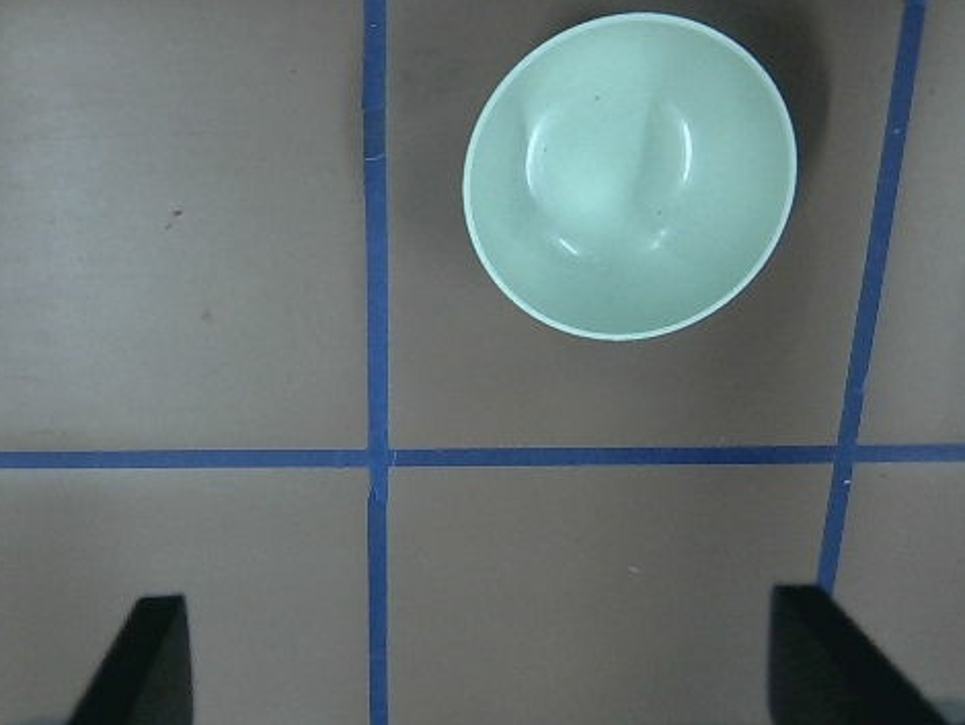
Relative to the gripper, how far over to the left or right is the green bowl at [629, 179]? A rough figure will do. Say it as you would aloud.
right by four inches
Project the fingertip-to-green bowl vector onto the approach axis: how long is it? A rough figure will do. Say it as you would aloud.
eleven inches
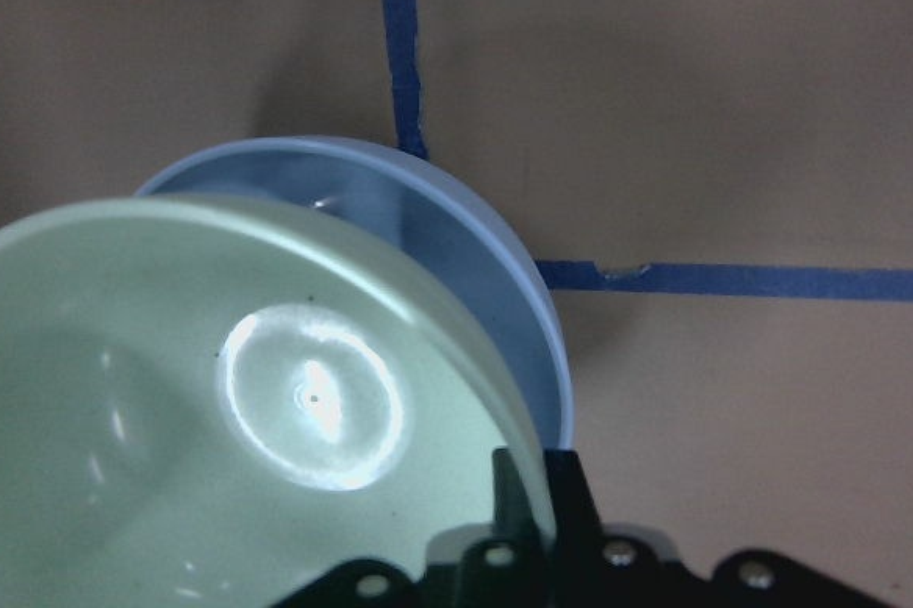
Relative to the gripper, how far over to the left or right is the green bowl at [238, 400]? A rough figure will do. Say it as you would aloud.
left by three inches
